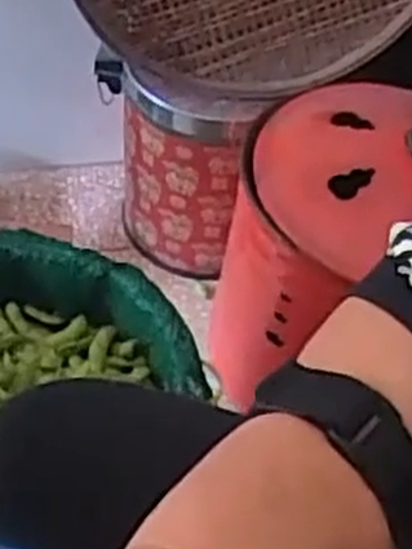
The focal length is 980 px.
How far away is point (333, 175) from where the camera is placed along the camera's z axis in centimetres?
106.1

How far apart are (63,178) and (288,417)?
1280 millimetres

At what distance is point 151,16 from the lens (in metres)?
1.184

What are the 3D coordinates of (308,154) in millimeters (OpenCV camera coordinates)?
(112, -132, 1075)

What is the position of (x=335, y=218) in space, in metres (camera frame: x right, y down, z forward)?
(0.136, -0.060, 1.049)

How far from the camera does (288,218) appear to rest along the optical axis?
104.5 cm

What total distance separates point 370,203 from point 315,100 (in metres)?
0.194

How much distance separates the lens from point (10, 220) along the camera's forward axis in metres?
1.484

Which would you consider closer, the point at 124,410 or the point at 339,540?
the point at 339,540

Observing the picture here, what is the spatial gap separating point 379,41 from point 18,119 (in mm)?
793

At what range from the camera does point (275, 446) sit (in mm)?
299

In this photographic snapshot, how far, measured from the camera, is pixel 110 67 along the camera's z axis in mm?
1268

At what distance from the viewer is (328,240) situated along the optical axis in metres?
1.048

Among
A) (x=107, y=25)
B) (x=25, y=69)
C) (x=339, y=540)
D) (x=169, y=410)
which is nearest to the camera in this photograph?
(x=339, y=540)

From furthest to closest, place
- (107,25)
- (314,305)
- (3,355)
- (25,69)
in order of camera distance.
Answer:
(25,69) → (107,25) → (314,305) → (3,355)

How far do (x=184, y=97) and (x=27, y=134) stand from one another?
0.689 m

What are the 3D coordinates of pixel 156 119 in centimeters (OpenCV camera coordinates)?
(-6.2, -19.6, 123.0)

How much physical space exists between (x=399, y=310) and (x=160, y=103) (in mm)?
902

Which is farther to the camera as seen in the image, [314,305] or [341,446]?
[314,305]

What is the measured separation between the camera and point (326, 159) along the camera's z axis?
3.515 feet

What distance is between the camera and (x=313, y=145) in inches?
42.80

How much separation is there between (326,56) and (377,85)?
3.30 inches
